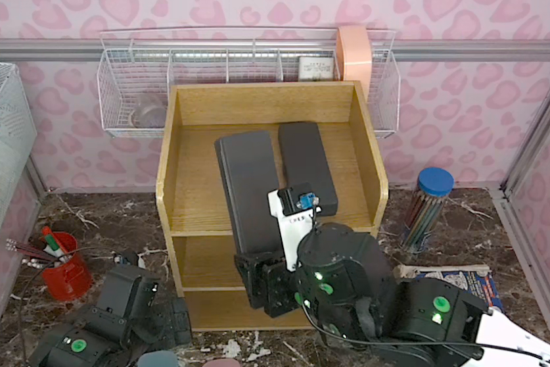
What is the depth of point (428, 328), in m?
0.427
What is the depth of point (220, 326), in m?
0.982
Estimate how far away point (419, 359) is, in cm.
42.8
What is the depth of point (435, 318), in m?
0.435
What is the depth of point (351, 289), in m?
0.446
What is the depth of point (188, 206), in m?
0.766
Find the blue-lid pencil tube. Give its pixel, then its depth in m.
(435, 184), 0.964 m
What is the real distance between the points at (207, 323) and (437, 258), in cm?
53.4
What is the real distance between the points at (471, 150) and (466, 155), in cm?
1.6
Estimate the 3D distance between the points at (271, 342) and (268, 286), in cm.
45.7
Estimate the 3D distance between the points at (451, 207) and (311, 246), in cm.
86.4
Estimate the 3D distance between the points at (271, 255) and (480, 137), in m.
0.839
